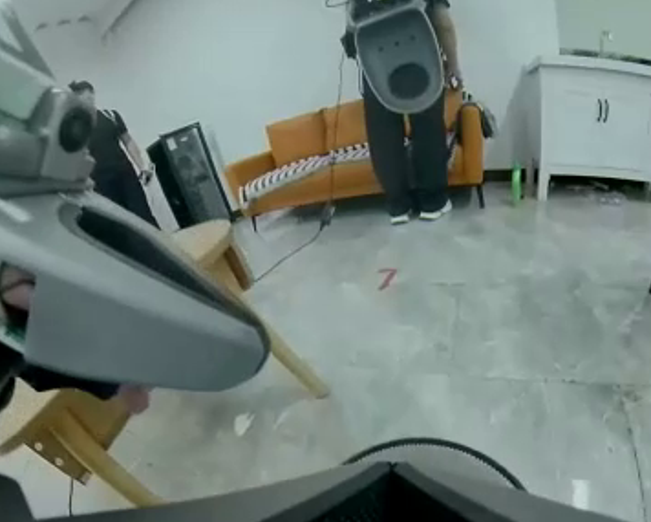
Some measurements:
Between pixel 452,215 and pixel 267,116, the one more in the foreground is pixel 452,215.
Relative to the camera, pixel 618,328 sits at a depth of 1.5 ft.
From the viewpoint of this photo, pixel 540,370 is 1.5 ft away.
The camera depth at pixel 315,290 is 3.7 ft.
